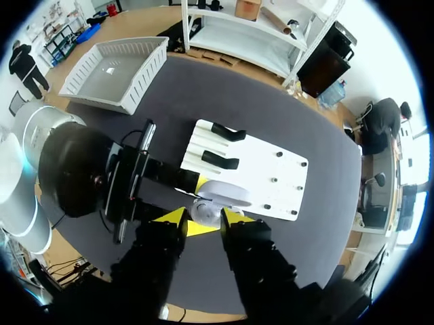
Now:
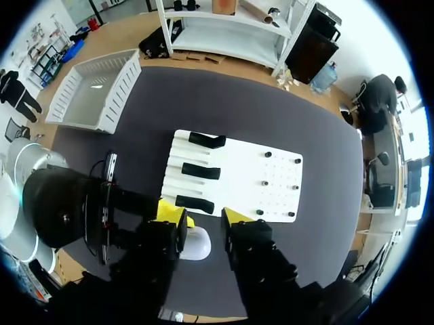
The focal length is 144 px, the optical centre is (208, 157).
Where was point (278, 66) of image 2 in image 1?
[290, 76]
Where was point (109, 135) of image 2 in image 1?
[128, 115]
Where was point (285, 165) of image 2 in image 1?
[292, 166]
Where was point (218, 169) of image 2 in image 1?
[237, 160]
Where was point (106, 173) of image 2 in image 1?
[143, 143]
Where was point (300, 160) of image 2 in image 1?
[305, 164]
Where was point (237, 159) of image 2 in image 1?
[252, 154]
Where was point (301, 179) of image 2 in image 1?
[305, 181]
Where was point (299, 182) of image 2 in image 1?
[303, 183]
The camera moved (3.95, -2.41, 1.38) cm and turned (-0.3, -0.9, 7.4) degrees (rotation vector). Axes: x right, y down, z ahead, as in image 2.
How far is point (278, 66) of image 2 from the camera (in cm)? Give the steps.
Match in image 1: (290, 76)
Lens distortion: too large to triangulate
Depth by eye: about 106.1 cm
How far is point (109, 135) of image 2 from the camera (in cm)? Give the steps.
Match in image 1: (128, 115)
Lens distortion: too large to triangulate
Depth by eye: about 29.4 cm
